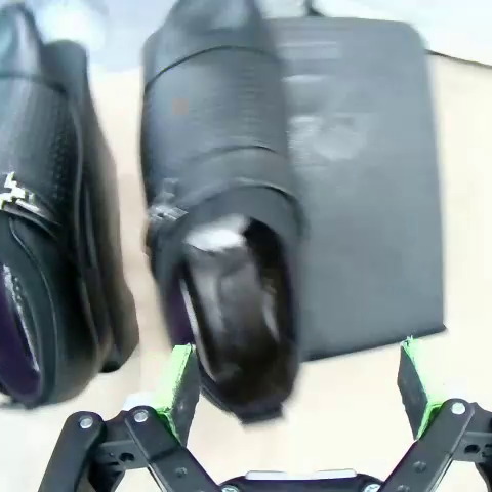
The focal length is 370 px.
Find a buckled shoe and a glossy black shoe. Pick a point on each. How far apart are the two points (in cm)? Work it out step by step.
Buckled shoe: pixel (31, 205), depth ≈ 16.0 cm
Glossy black shoe: pixel (226, 205), depth ≈ 14.9 cm
Difference in the image plane ≈ 10.9 cm
Depth difference = 16.0 - 14.9 = 1.1 cm
Distance = √(difference in the image plane² + depth difference²) = √(10.9² + 1.1²) = 11.0 cm
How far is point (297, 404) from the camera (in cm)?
32.1
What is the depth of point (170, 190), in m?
0.165
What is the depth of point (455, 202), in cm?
36.1
